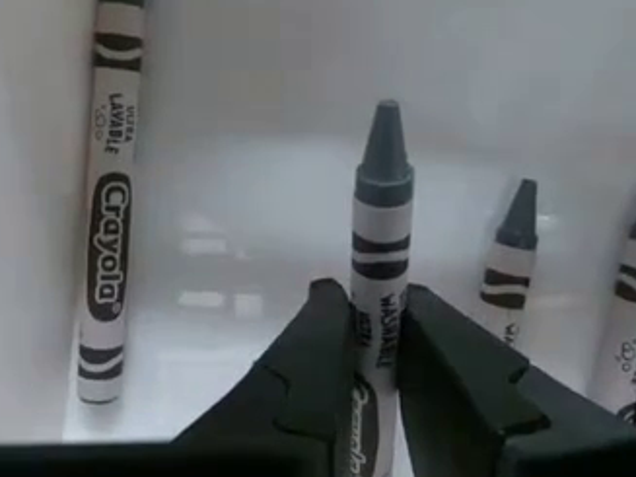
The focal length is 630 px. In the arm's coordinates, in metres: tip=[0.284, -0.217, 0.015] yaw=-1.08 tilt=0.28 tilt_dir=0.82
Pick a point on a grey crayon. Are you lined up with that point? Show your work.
Grey crayon: pixel (382, 185)
Spot straight below the gripper: (383, 287)
Error right in the picture ≈ -0.001 m
Error up in the picture ≈ 0.022 m
Picture right, in the arm's axes = (cos(yaw), sin(yaw)) = (cos(-1.08), sin(-1.08)) = (0.471, -0.882)
Picture up, in the arm's axes = (-sin(yaw), cos(yaw)) = (0.882, 0.471)
Move = error right × picture right + error up × picture up = -0.001 × (0.471, -0.882) + 0.022 × (0.882, 0.471) = (0.019, 0.011) m
New position = tip + move = (0.284, -0.217) + (0.019, 0.011) = (0.303, -0.206) m
Distance to move = √(0.019² + 0.011²) = 0.022 m
Lined up (within 0.02 m)? 0.022 ≥ 0.02, so no
